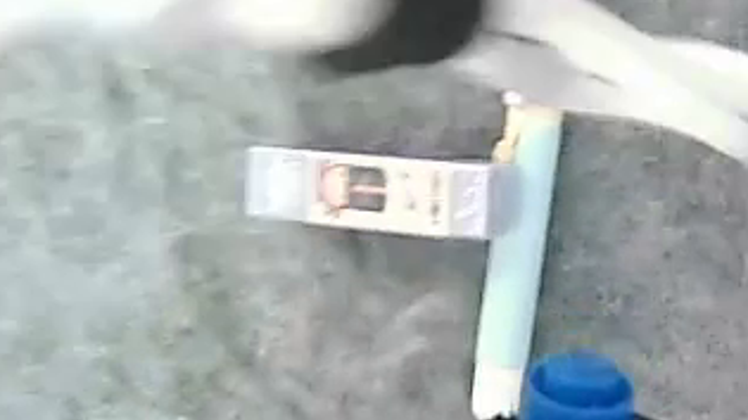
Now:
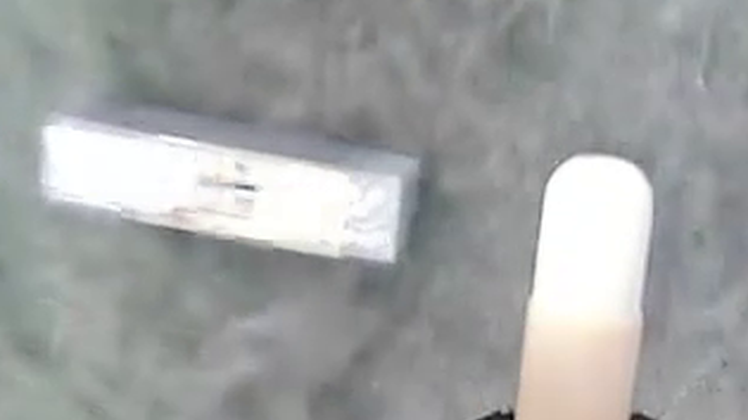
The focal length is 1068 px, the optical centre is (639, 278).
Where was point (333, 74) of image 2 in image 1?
[463, 107]
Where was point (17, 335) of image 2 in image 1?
[235, 350]
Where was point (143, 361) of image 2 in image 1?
[331, 361]
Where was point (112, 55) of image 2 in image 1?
[302, 116]
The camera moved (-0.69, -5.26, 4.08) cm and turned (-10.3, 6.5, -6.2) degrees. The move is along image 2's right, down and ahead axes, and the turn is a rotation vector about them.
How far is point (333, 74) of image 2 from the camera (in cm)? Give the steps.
Match in image 1: (463, 107)
Lens distortion: small
Corrected for the turn = (463, 107) rotated by (10.3, -6.5, 6.2) degrees = (356, -132)
Shift in y = -132 - 74 = -206 px
Pixels from centre = -132 - 278 = -410 px
Depth = (focal length × move down - pixels from centre × move ahead) / shift = (1068 × (-5.26) - (-410) × 4.08) / (-206) = (-5617.68 - (-1672.8)) / (-206) = -3944.88 / (-206) = 19.1 cm
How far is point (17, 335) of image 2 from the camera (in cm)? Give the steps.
Match in image 1: (235, 350)
Lens distortion: small
Corrected for the turn = (235, 350) rotated by (10.3, -6.5, 6.2) degrees = (91, 103)
Shift in y = 103 - 335 = -232 px
Pixels from centre = 103 - 278 = -175 px
Depth = (focal length × move down - pixels from centre × move ahead) / shift = (1068 × (-5.26) - (-175) × 4.08) / (-232) = (-5617.68 - (-714)) / (-232) = -4903.68 / (-232) = 21.1 cm
